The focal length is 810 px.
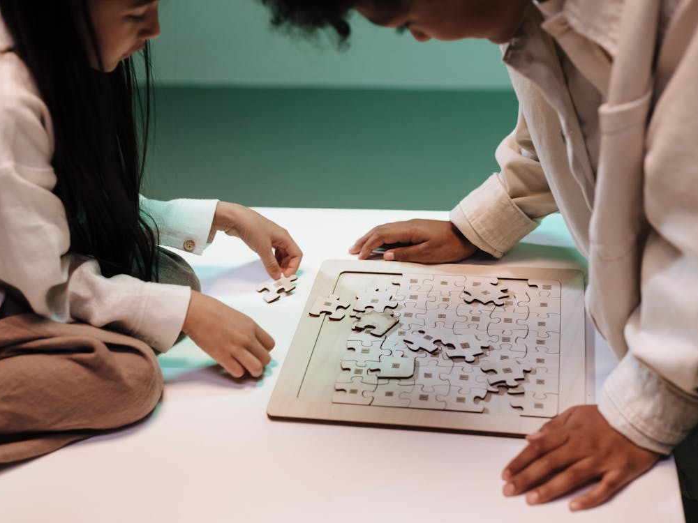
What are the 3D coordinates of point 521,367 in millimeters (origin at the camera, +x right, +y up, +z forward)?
(241, -148, 1130)

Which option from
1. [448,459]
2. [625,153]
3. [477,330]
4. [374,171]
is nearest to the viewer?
[625,153]

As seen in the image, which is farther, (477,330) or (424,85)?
(424,85)

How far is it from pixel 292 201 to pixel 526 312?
155 cm

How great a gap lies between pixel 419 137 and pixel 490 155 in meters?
0.28

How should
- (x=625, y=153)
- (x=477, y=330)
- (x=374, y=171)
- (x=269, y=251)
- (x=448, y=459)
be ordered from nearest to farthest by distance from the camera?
(x=625, y=153)
(x=448, y=459)
(x=477, y=330)
(x=269, y=251)
(x=374, y=171)

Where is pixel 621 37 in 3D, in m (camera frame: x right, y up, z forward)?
(0.27, 0.22, 0.79)

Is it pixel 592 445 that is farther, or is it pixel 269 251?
pixel 269 251

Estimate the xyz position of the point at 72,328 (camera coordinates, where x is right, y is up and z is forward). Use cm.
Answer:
(-38, -9, 111)

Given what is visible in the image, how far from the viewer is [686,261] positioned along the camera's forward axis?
0.84 m

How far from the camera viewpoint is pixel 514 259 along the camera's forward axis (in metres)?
1.43

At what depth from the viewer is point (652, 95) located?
0.82m

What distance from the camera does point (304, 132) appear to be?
308 centimetres

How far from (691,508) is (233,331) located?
0.82 m

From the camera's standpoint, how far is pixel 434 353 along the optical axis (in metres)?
1.18

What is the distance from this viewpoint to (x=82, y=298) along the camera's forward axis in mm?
1138

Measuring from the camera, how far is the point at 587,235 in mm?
1113

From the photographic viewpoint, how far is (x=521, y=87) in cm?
111

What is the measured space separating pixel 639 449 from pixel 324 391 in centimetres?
42

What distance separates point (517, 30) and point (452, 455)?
52 cm

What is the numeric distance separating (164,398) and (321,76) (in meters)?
2.37

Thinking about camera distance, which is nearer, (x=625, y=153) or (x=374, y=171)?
(x=625, y=153)

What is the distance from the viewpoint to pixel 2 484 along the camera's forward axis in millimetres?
1033
